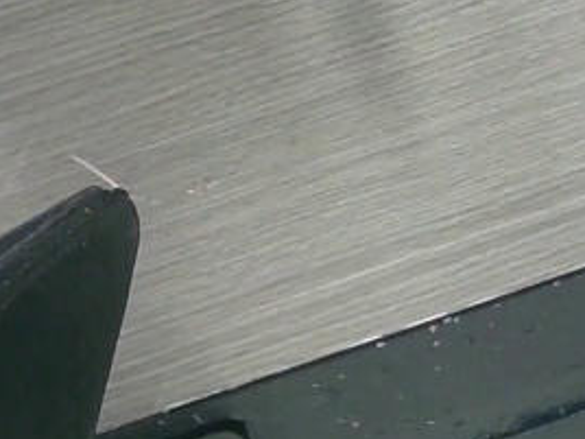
The spot at pixel [568, 343] — depth?
Answer:
36.3 cm
The spot at pixel [420, 33] — depth?
Answer:
32.2 cm
The spot at pixel [313, 282] — depth?
Answer:
35.0 cm
The spot at pixel [583, 337] — depth?
Answer:
36.3 cm
The spot at pixel [60, 409] — depth?
Answer:
12.5 cm
The spot at pixel [335, 36] — depth?
Answer:
32.1 cm
